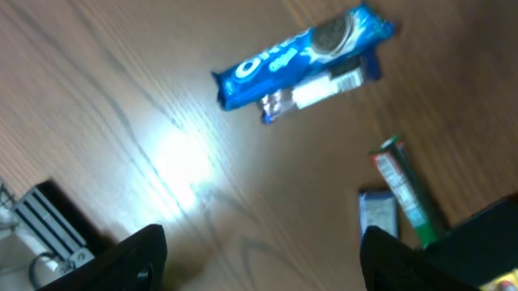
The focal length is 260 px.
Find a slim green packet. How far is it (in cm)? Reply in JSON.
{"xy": [409, 194], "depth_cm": 29.5}
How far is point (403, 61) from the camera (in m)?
0.288
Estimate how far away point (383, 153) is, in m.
0.298
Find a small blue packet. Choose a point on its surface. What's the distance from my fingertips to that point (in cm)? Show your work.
Where the fingertips would meet: pixel (258, 238), depth ≈ 9.5 cm
Small blue packet: pixel (378, 212), depth ≈ 30.1 cm
Forward = object depth - fingertip depth = 30.1 - 9.5 = 20.6 cm
Right of the fingertips ≈ 13.6 cm
Down from the fingertips ≈ 4.3 cm
Straight-line distance = √(forward² + right² + down²) = √(20.6² + 13.6² + 4.3²) = 25.1 cm
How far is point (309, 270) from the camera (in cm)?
35.0
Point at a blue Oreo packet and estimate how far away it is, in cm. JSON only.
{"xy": [303, 52], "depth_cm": 26.0}
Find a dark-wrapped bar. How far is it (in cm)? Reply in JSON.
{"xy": [319, 91], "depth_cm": 28.2}
